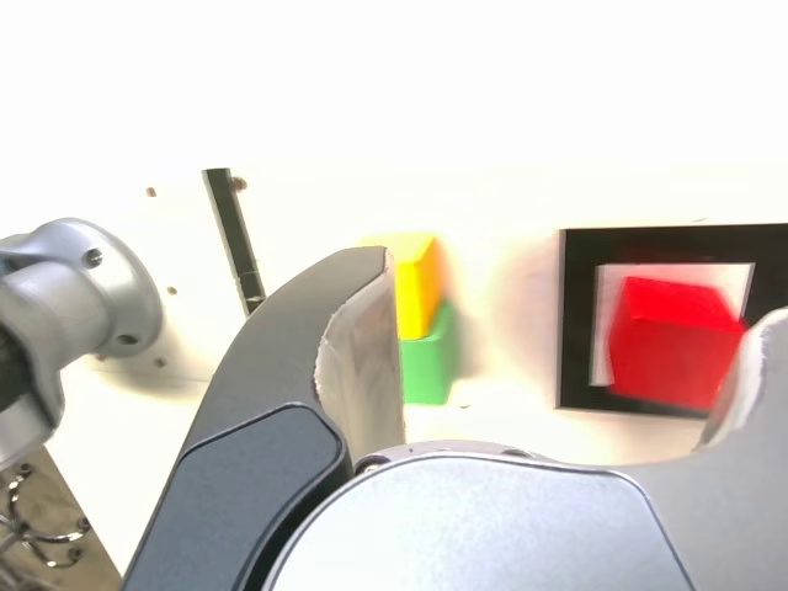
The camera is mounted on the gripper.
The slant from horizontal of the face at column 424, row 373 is 8 degrees.
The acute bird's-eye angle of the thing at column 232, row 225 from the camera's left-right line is 81 degrees.
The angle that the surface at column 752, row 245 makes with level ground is 1 degree.
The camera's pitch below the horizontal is 58 degrees.
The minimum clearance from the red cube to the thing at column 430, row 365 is 7 centimeters.
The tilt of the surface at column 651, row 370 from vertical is 84 degrees.
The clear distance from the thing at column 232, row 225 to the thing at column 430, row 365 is 10 centimeters.
